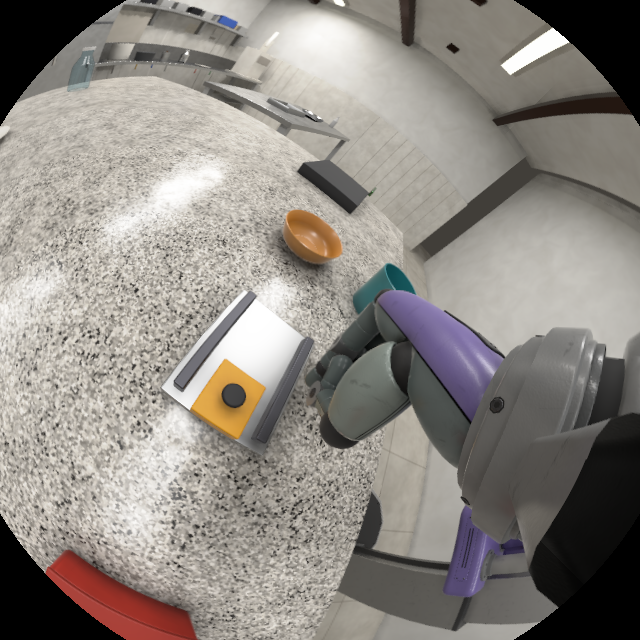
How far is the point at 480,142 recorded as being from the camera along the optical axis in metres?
2.245

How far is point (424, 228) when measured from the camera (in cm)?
364.9

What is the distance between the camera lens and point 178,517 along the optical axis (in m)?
0.116

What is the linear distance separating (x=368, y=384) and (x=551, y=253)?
120.56 inches

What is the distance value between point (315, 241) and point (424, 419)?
1.348ft

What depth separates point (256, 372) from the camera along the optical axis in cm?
23.3

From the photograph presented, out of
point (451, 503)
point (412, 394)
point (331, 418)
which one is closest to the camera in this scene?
point (412, 394)

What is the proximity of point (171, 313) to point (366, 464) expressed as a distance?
1.016 ft

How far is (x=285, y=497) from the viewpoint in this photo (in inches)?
7.24

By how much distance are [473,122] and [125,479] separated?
15.640ft

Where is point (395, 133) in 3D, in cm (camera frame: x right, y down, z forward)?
(125.2, -309.4, 268.9)

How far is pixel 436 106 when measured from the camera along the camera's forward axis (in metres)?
2.132

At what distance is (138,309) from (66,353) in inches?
3.83

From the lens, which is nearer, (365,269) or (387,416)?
(387,416)

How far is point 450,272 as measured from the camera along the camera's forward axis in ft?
10.546

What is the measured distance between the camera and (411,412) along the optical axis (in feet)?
5.801

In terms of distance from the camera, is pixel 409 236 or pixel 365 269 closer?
pixel 365 269

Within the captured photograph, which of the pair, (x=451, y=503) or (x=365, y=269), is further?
(x=451, y=503)

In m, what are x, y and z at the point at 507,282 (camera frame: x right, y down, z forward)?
(2.223, -0.445, 1.999)

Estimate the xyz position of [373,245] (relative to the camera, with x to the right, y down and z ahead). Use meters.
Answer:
(0.157, -0.218, 0.624)

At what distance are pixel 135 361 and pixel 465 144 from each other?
14.941ft

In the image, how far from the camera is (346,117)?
272.5 centimetres

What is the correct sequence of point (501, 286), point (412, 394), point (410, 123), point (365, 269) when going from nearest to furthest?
point (412, 394)
point (365, 269)
point (501, 286)
point (410, 123)
